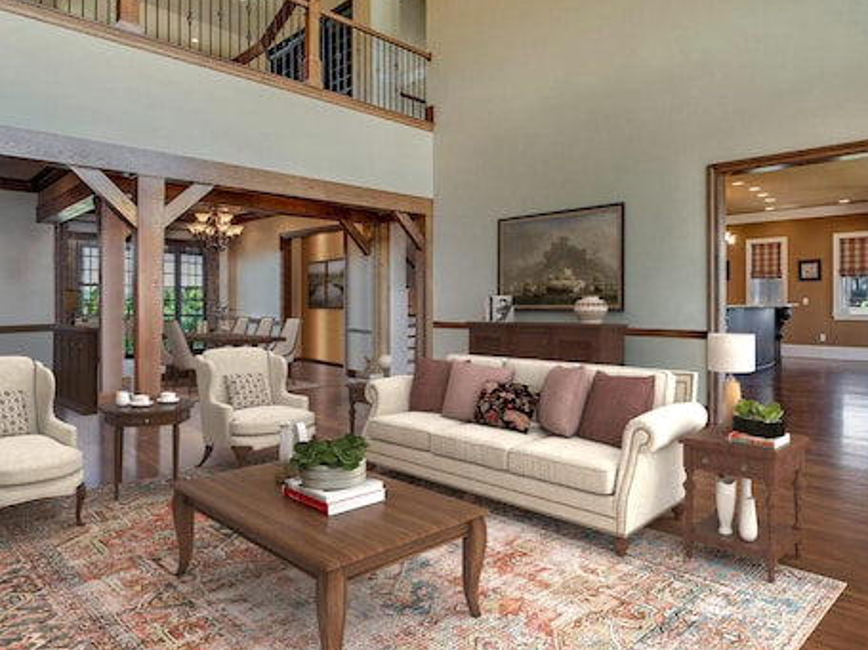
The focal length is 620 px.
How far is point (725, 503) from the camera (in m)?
2.96
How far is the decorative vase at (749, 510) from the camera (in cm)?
289.6
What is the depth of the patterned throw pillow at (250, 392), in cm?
472.3
